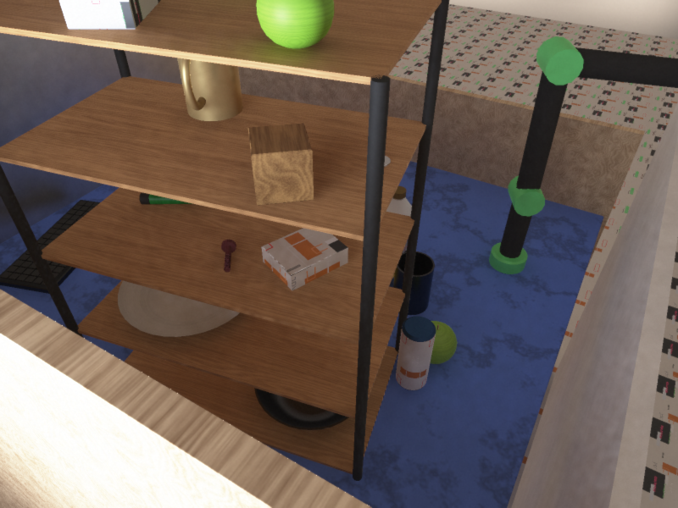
### Checking: how far is the mug at pixel (418,281) from my camera right now in cm?
94.6 cm

### As seen in the photo, which lies farther from the camera: the block at pixel (281,163) or the can at pixel (414,352)?
The can

### Okay, the point at (236,216) versus the box at pixel (304,256): which one's closer to the camera?
The box at pixel (304,256)

### Judge whether the point at (39,302) lies more than 200 cm away from the camera.
No

### Depth reading at the point at (222,92) in cm?
62.8 cm

### Please estimate how far the mug at pixel (418,281) lies from the can at pixel (414,352). Give it in cm.
17.8 cm

### please estimate depth for the point at (192,372)
Give it in cm.
89.2 cm

